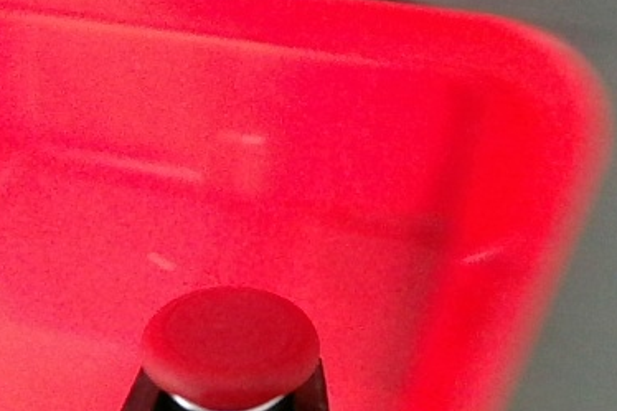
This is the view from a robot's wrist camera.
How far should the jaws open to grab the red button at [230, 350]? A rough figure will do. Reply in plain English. Somewhere near 4 centimeters.
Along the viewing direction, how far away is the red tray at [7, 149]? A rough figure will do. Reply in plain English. It's about 23 centimeters away.
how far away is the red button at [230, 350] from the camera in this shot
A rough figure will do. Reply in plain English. The camera is 14 centimeters from the red button at [230, 350].
